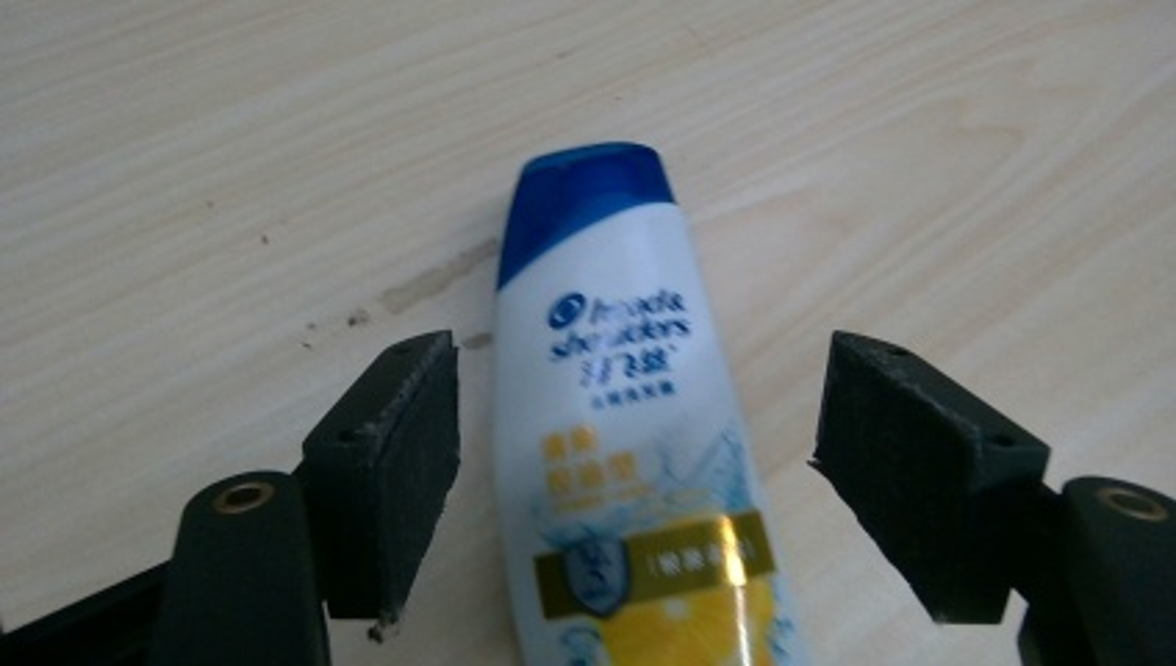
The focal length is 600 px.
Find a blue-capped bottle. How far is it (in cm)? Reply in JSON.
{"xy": [642, 561], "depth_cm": 12.2}
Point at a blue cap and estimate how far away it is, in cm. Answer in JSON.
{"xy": [589, 181], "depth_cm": 15.5}
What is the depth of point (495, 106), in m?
0.205
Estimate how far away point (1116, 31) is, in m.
0.234
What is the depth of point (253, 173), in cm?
19.1
